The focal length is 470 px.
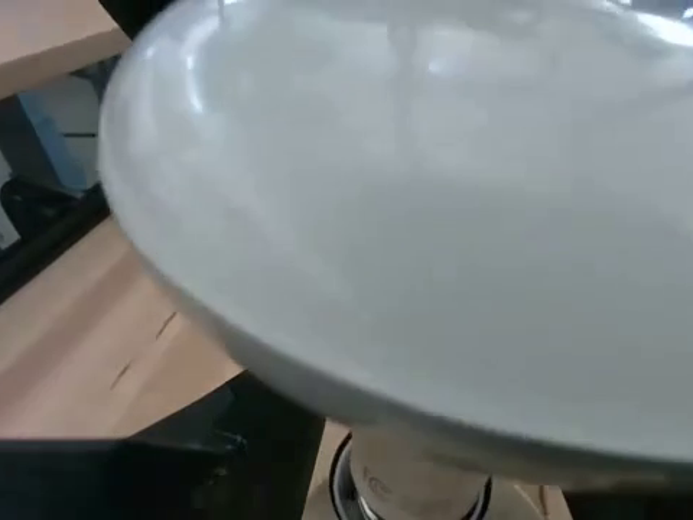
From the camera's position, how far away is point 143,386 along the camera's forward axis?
0.866 feet

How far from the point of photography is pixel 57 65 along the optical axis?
50.0 centimetres

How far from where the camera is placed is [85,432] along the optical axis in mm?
244

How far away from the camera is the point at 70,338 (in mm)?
305

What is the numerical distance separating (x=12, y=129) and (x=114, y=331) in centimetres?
73.5

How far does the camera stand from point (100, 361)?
28.4cm

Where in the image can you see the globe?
(474, 217)

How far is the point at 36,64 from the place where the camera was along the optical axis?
18.92 inches

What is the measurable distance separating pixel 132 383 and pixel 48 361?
0.063 metres

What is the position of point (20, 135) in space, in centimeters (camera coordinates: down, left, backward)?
(-21.3, 55.4, -85.0)

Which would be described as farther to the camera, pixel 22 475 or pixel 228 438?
pixel 228 438

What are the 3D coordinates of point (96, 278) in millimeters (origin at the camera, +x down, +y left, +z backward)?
(13, 180, -355)

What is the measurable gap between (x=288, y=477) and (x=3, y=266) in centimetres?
36.8

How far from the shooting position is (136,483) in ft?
0.122

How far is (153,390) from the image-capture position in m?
0.261

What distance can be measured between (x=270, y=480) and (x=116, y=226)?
0.401 metres

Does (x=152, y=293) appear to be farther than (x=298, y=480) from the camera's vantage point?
Yes

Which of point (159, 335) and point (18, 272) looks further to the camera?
point (18, 272)
